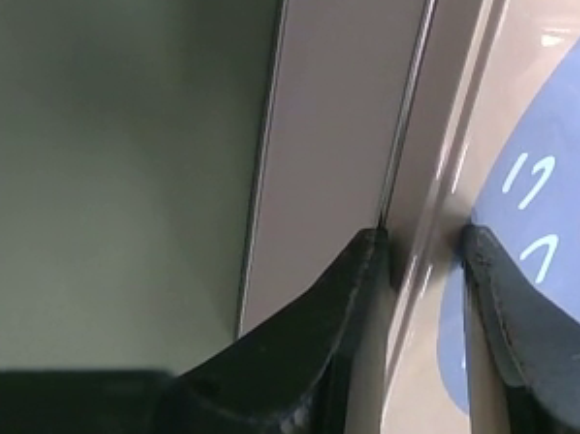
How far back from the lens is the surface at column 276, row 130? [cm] 17.3 centimetres
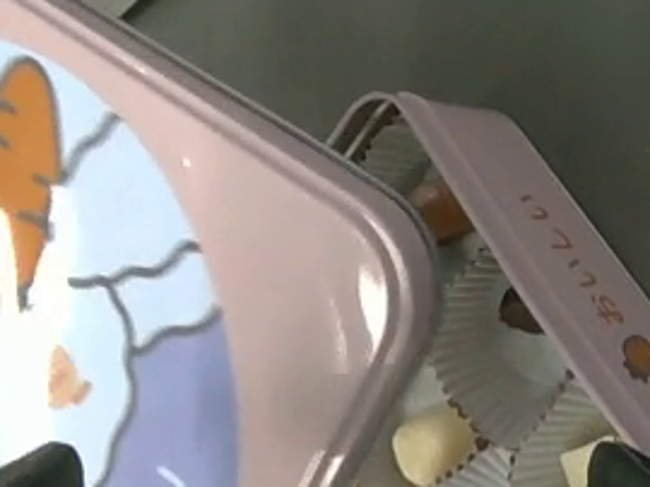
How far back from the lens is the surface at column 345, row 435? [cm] 16.0 centimetres
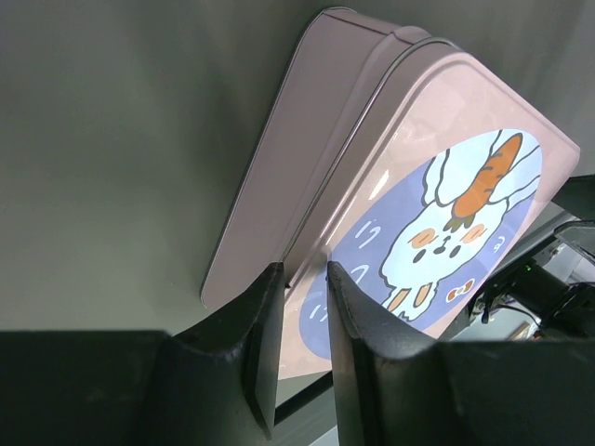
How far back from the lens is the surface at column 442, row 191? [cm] 16.4 centimetres
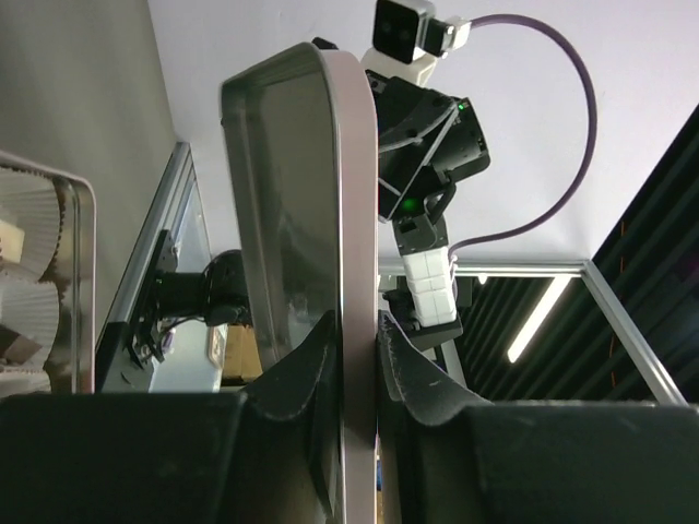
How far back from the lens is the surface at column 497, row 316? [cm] 378.0 centimetres
